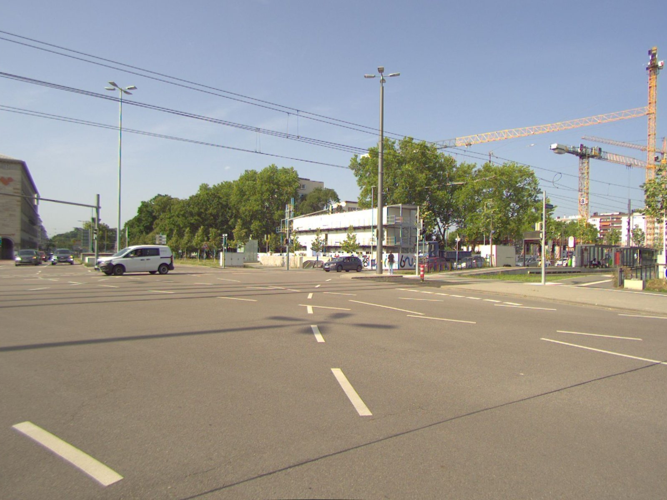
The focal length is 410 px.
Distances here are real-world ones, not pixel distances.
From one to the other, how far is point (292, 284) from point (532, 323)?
9573 millimetres

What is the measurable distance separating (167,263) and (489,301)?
2056 cm

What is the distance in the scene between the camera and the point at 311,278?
67.3ft

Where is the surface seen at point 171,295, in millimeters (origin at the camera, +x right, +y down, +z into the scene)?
(-4826, 1290, 12024)

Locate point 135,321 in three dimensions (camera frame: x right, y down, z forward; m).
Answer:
(-3.85, 1.33, 7.86)

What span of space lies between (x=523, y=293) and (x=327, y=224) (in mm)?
57688

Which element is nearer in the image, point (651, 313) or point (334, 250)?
point (651, 313)

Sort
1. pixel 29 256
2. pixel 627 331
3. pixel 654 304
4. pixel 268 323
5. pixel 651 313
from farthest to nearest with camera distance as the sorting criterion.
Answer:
pixel 29 256, pixel 654 304, pixel 651 313, pixel 627 331, pixel 268 323

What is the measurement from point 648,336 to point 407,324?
459 centimetres

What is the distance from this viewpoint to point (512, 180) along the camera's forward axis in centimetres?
7218

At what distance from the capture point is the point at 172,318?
26.9 feet

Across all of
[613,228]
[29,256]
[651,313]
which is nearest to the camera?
[651,313]

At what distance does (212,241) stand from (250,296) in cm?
4996

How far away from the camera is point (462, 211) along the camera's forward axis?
74.7m

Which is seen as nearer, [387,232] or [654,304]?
[654,304]

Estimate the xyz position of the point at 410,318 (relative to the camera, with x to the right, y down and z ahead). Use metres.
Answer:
(1.70, 1.46, 9.12)

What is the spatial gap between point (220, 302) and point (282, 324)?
3.54 meters

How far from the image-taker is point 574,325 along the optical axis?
911cm

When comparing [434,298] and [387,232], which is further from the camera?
[387,232]

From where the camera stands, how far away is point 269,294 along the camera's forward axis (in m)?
12.9

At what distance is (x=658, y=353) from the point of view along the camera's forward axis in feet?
22.3

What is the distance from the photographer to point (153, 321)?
25.7ft

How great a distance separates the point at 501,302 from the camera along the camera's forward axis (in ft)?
40.6
